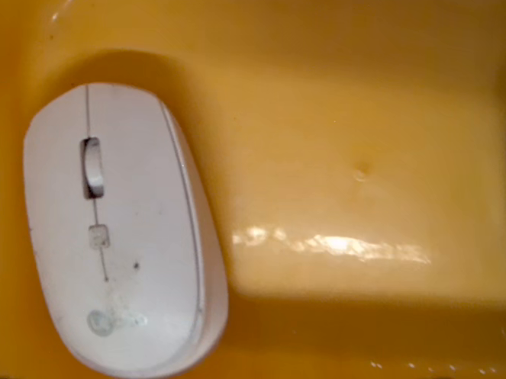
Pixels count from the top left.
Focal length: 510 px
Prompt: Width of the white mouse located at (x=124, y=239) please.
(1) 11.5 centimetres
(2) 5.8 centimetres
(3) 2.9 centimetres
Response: 2

